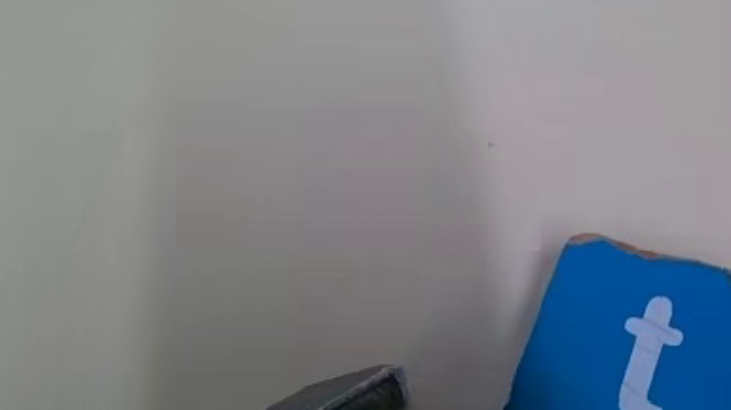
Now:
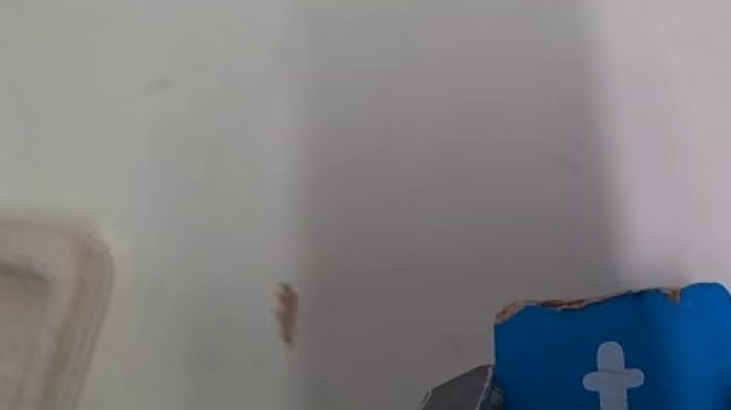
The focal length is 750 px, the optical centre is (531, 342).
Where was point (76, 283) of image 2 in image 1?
out of view
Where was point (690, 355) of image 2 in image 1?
moved
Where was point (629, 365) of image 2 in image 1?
moved
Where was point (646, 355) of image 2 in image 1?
moved
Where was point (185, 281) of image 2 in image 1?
out of view
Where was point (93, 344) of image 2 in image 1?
out of view
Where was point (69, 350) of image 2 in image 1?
out of view
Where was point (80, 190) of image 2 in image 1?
out of view
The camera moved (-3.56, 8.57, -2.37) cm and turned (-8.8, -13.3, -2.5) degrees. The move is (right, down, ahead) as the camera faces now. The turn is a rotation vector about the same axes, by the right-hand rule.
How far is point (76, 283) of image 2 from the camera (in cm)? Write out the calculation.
Same point in image 1: out of view, so can't triangulate
Depth by eye ≈ 12.2 cm
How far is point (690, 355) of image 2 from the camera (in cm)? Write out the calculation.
Same point in image 1: it moved, so can't triangulate
Depth by eye ≈ 9.6 cm
